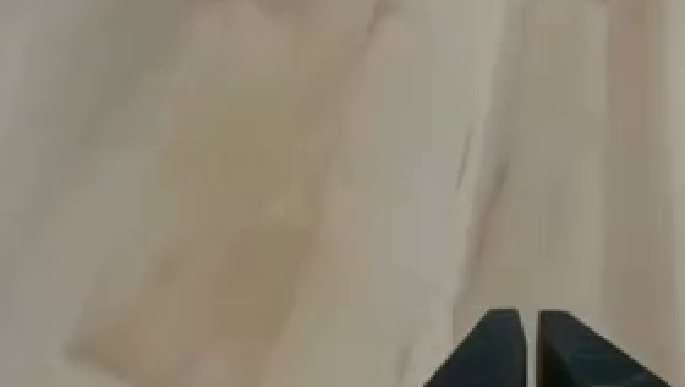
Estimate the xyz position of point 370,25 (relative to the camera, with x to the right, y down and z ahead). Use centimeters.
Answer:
(1.1, -5.7, 27.5)

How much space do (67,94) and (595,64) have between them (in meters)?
0.18

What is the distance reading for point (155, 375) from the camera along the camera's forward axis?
19.3 cm

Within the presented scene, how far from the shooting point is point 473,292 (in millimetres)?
226

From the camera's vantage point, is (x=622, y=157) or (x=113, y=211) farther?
(x=622, y=157)

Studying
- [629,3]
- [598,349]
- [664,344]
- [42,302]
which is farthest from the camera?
[629,3]

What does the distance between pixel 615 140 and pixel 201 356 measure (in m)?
0.16

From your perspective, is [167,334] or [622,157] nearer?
[167,334]

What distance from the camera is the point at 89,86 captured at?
0.763ft

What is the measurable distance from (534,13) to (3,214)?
198 mm

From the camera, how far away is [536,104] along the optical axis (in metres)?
0.28

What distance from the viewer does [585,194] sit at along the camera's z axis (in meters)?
0.26

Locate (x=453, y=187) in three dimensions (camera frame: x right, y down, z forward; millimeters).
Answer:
(35, -2, 245)

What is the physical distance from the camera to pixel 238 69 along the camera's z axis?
249 mm

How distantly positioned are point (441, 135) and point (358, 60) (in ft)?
0.12

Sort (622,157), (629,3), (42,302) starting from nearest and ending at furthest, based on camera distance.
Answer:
(42,302)
(622,157)
(629,3)

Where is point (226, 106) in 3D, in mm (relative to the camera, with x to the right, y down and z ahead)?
(-33, -25, 240)

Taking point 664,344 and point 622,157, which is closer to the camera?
point 664,344

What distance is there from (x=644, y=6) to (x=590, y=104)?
0.244 feet

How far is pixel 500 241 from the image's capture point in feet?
0.78

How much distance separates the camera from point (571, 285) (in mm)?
236

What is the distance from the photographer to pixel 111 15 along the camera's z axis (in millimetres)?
249

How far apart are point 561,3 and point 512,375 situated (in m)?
0.26
